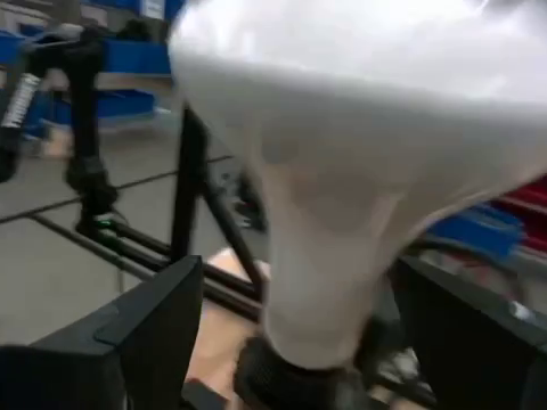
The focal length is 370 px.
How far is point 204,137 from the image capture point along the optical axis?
22.53 inches

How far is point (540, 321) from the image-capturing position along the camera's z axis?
0.225 ft

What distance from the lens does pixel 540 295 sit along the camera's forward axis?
2.506m

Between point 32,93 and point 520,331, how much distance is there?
67.0cm

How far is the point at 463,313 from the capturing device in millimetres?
75

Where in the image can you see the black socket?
(291,376)

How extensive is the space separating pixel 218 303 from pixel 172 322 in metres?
0.583

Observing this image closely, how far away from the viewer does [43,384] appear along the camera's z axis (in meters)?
0.040

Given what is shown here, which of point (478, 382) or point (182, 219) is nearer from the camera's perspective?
point (478, 382)

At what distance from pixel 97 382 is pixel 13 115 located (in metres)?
0.626

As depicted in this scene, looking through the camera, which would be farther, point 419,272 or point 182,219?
point 182,219

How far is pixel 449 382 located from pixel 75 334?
2.99 inches

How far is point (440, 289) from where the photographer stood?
83mm

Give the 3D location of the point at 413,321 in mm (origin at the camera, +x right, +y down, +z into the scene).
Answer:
(35, 30, 94)

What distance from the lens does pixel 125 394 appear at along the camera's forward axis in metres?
0.059

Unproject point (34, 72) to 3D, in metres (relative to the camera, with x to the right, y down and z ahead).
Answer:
(-0.365, -0.203, 0.548)

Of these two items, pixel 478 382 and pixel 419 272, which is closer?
pixel 478 382

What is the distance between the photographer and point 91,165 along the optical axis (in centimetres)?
67.2
